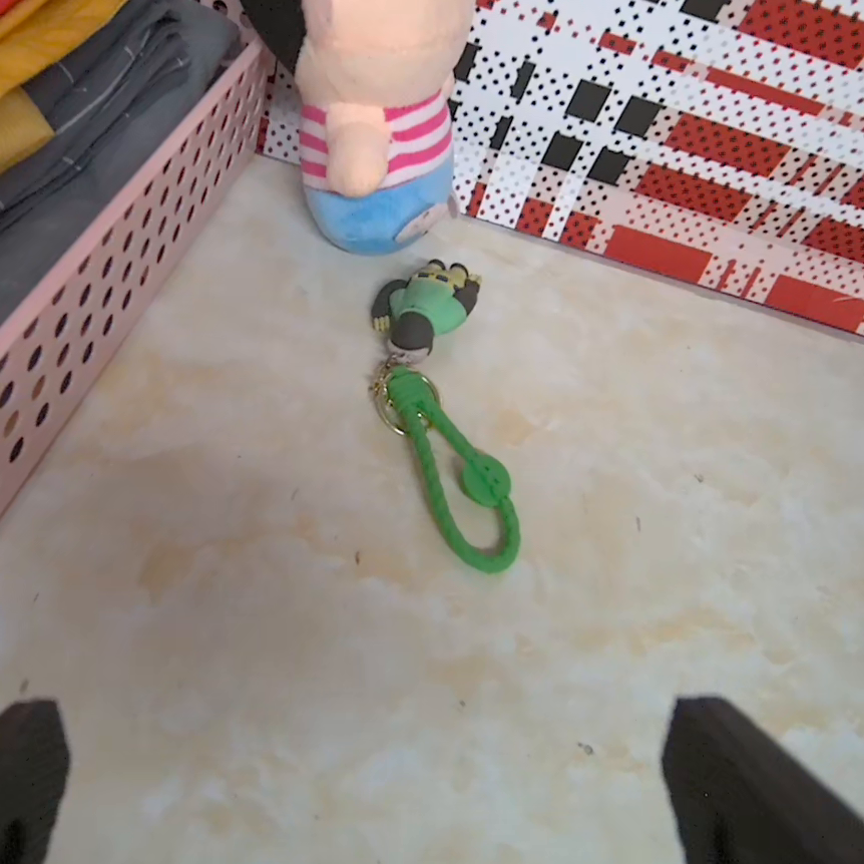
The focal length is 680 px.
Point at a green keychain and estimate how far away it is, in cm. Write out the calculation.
Location: (423, 306)
Edges: (415, 272), (460, 557)
Apparent span = √((460 − 415)² + (557 − 272)²) = 289 px
True span ≈ 13.0 cm
Distance = focal length × true span ÷ apparent span = 680 × 13.0 ÷ 289 = 30.6 cm
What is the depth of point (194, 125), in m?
0.267
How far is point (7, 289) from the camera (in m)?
0.222
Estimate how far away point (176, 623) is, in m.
0.231
